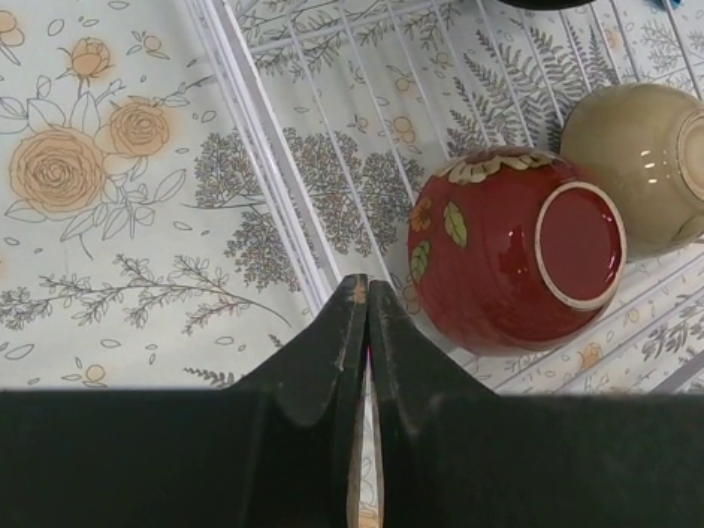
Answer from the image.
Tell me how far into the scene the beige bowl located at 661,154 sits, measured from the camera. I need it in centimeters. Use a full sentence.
The distance between the lens and the beige bowl located at 661,154 is 31.4 cm.
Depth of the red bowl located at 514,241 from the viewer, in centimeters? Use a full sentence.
Seen from the camera, the red bowl located at 514,241 lies at a depth of 26.0 cm.
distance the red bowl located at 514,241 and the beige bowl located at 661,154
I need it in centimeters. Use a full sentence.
The 3D distance between the red bowl located at 514,241 and the beige bowl located at 661,154 comes to 11.7 cm.
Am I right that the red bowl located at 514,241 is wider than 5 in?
no
